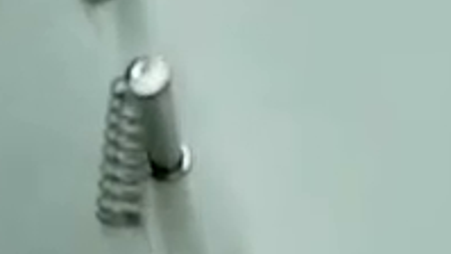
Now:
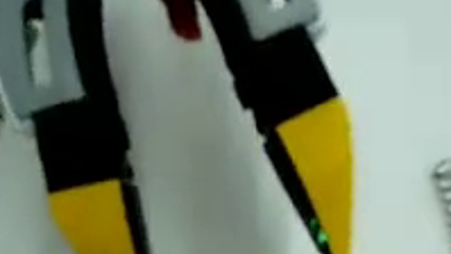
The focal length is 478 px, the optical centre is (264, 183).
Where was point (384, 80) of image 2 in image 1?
out of view
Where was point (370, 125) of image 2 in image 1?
out of view
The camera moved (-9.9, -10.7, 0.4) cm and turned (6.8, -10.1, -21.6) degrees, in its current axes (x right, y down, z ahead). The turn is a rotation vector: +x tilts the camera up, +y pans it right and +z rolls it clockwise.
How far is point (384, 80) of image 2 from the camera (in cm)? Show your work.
In image 1: out of view, so can't triangulate
Depth ~ 24.3 cm
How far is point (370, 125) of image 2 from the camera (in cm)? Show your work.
In image 1: out of view, so can't triangulate
Depth ~ 23.1 cm
